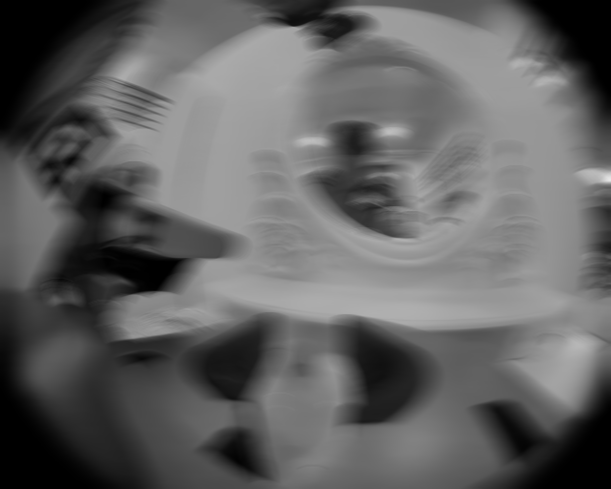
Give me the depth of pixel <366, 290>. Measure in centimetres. Around 25.4 cm.
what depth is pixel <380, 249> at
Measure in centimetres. Its depth is about 23.5 cm.
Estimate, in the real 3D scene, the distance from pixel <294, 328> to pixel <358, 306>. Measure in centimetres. My estimate is 10.1 cm.
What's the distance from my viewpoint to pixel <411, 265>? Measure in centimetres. Around 21.5 cm.
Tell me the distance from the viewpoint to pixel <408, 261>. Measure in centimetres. About 21.6 cm from the camera.
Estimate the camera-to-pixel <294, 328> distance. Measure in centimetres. Somewhere near 19.8 cm.
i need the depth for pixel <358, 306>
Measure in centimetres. I'd estimate 18.9 cm.
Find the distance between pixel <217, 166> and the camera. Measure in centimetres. The depth is 48.1 cm.
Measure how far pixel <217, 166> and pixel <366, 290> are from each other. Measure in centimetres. It's about 65.6 cm.
